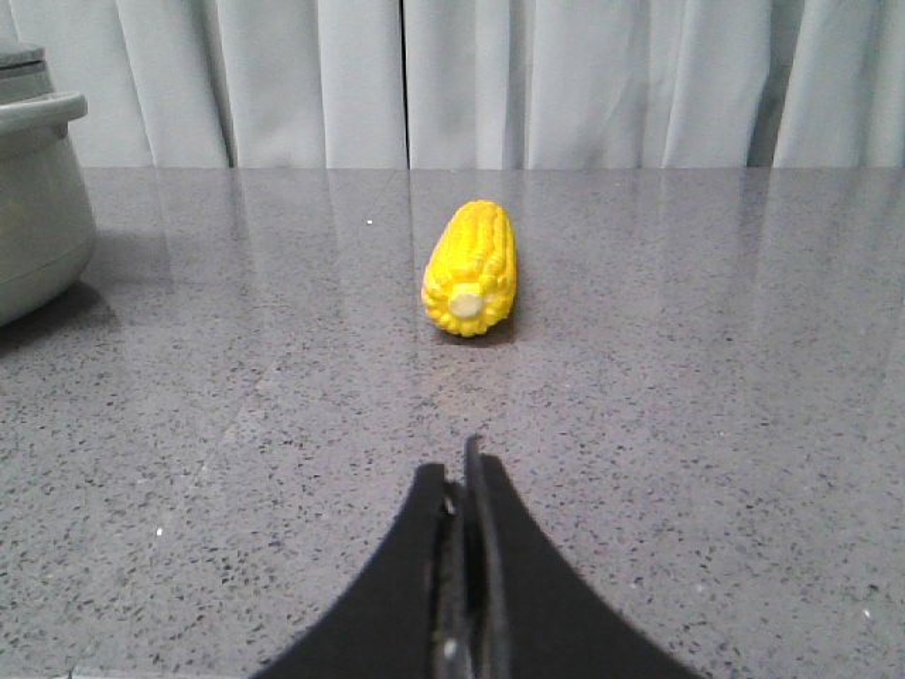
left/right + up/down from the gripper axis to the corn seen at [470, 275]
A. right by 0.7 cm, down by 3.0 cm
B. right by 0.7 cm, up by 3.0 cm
A

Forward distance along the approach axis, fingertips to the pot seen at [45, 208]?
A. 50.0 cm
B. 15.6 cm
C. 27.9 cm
C

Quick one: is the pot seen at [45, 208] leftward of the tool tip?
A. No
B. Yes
B

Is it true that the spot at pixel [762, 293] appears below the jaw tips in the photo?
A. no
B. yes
A

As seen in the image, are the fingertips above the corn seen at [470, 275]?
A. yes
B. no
B

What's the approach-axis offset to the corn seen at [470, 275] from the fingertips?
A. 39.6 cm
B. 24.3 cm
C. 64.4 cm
B

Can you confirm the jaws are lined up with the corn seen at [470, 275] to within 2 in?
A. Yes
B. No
A

